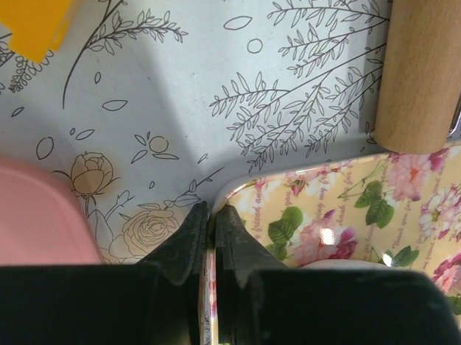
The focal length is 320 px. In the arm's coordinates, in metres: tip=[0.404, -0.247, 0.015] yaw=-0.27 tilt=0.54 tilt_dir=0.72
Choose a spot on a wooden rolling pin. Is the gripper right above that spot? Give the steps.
Wooden rolling pin: at (435, 17)
Spot straight below the gripper: (213, 208)
Gap right in the picture ~ 0.077 m
Gap up in the picture ~ 0.084 m
Picture right, in the arm's axes = (cos(yaw), sin(yaw)) = (cos(-0.27), sin(-0.27)) = (0.964, -0.267)
Picture up, in the arm's axes = (-sin(yaw), cos(yaw)) = (0.267, 0.964)
Move = gap right * picture right + gap up * picture up = 0.077 * (0.964, -0.267) + 0.084 * (0.267, 0.964) = (0.097, 0.060) m
Goal = tip + move = (0.404, -0.247) + (0.097, 0.060) = (0.501, -0.187) m
Distance to move = sqrt(0.097**2 + 0.060**2) = 0.114 m
Lined up (within 0.02 m)? 0.114 >= 0.02, so no
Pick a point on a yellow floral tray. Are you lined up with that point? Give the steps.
Yellow floral tray: at (412, 212)
Spot straight below the gripper: (213, 208)
Gap right in the picture ~ 0.128 m
Gap up in the picture ~ -0.026 m
Picture right, in the arm's axes = (cos(yaw), sin(yaw)) = (cos(-0.27), sin(-0.27)) = (0.964, -0.267)
Picture up, in the arm's axes = (-sin(yaw), cos(yaw)) = (0.267, 0.964)
Move = gap right * picture right + gap up * picture up = 0.128 * (0.964, -0.267) + (-0.026) * (0.267, 0.964) = (0.116, -0.059) m
Goal = tip + move = (0.404, -0.247) + (0.116, -0.059) = (0.520, -0.306) m
Distance to move = sqrt(0.116**2 + (-0.059)**2) = 0.130 m
Lined up (within 0.02 m)? 0.130 >= 0.02, so no
